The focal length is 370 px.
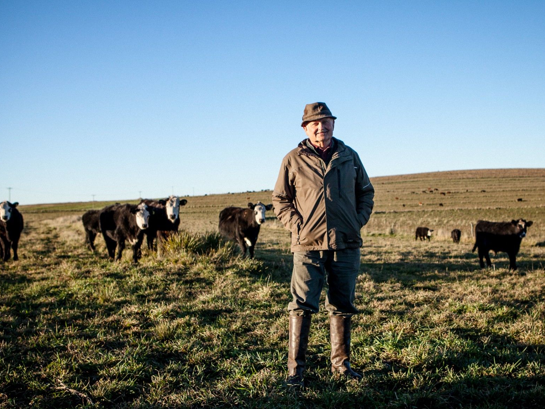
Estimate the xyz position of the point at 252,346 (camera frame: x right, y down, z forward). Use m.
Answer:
(-0.23, 1.66, 4.29)

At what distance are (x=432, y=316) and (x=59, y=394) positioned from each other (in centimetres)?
463

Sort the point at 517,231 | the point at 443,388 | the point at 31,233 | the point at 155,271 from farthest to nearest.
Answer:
the point at 31,233 → the point at 517,231 → the point at 155,271 → the point at 443,388

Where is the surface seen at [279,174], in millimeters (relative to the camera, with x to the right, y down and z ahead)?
(72, -303, 3708)

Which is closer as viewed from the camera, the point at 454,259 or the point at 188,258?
the point at 188,258

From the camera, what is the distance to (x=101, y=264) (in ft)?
30.5

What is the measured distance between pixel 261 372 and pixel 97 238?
1379 cm

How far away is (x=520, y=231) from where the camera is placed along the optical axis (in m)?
10.4

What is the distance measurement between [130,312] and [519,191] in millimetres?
57219

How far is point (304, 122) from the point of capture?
3.67 meters

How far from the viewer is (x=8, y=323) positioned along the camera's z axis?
5180mm

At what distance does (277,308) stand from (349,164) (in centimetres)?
289

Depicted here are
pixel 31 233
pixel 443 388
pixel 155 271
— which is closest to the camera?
pixel 443 388

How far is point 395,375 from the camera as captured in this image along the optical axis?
132 inches

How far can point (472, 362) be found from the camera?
11.8ft

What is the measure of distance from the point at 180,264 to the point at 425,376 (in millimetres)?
5900

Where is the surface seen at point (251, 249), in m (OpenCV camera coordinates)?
(-0.61, 1.33, 10.90)

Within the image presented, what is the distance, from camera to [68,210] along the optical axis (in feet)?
201

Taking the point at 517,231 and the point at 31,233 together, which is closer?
the point at 517,231

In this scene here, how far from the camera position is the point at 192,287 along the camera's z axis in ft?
22.7

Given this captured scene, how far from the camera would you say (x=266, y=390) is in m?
3.13

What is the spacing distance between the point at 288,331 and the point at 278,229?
21219 mm

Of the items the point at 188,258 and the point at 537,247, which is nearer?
the point at 188,258
